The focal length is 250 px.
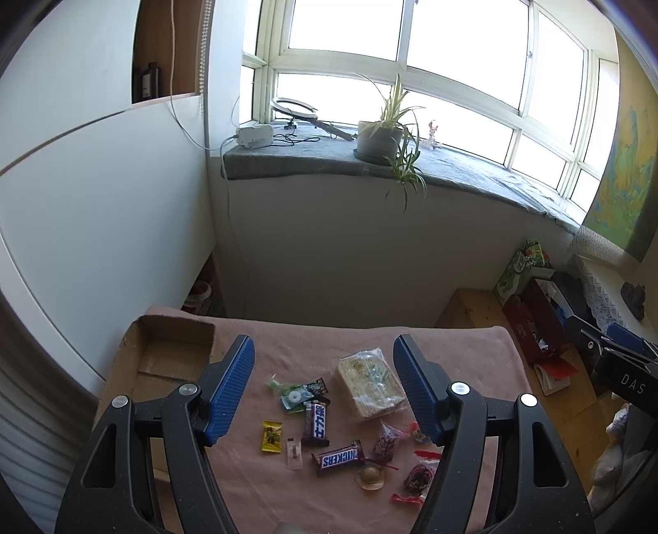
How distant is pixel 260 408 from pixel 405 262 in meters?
0.70

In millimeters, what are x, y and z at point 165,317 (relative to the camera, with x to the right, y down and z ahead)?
(-266, 74, 370)

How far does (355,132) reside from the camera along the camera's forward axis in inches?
40.72

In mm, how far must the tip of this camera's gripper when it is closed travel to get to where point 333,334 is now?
335

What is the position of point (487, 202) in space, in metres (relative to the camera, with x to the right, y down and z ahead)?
(0.554, -0.239, 0.706)

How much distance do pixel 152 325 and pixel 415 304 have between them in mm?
950

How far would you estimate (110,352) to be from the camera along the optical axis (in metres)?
0.32

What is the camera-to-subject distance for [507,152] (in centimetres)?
123.3

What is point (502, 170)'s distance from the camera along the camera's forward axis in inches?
46.30

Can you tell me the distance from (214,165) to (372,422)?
2.465 ft

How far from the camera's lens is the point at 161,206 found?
47.0 centimetres

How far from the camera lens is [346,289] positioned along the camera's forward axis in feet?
3.16

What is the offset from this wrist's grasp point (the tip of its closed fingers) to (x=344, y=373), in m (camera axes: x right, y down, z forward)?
(0.033, 0.116, 0.233)

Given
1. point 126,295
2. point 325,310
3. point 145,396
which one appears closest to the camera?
point 145,396

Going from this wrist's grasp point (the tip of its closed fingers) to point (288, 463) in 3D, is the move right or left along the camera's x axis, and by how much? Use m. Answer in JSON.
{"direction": "left", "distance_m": 0.046}

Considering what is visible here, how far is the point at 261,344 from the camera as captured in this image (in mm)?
426

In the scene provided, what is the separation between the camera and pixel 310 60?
961 mm

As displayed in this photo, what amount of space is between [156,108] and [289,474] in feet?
2.23

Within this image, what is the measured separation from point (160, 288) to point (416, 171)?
768 millimetres

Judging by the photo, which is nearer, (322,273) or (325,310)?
(322,273)

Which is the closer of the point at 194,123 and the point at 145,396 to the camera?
the point at 145,396

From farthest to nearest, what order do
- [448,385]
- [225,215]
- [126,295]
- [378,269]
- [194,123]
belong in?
[378,269] → [225,215] → [194,123] → [126,295] → [448,385]

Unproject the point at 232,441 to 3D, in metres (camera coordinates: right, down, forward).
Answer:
(-0.128, 0.239, 0.291)

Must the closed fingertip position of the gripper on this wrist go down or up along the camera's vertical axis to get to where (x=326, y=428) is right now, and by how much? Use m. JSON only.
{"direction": "down", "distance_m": 0.192}

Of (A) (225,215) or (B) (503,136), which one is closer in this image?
(A) (225,215)

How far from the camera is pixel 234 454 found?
27.5 centimetres

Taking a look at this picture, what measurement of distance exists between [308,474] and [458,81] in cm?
176.1
